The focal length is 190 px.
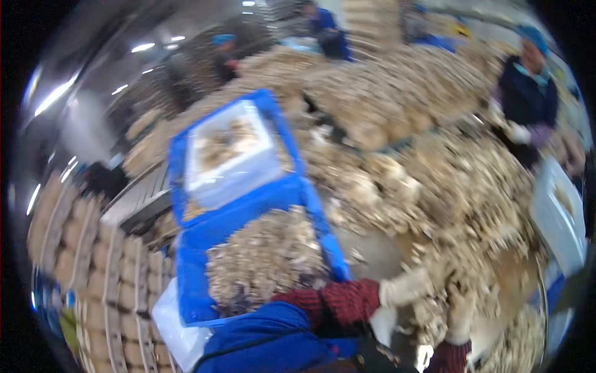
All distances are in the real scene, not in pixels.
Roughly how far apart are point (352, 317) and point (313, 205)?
366 mm

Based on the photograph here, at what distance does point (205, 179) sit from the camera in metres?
0.568

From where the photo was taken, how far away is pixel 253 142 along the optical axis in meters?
0.601

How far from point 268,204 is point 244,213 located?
4.07 inches

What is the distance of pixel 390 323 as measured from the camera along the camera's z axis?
1.416 feet

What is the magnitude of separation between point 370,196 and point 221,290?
686mm

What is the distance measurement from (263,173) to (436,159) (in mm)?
663

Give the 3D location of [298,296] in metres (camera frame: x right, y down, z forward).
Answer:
(-0.014, 0.196, 0.334)

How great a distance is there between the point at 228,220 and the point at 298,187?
32.9 cm

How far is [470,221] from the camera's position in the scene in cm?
50.5

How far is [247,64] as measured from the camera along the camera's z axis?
1.317 metres

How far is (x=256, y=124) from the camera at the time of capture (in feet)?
2.113

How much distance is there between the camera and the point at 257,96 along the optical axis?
76.6cm

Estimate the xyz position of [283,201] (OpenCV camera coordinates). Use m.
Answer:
(-0.088, 0.022, 0.767)

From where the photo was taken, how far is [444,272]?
0.920ft

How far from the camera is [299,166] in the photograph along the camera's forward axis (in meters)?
0.711

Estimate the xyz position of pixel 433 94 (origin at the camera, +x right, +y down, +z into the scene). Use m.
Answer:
(0.501, -0.396, 0.552)
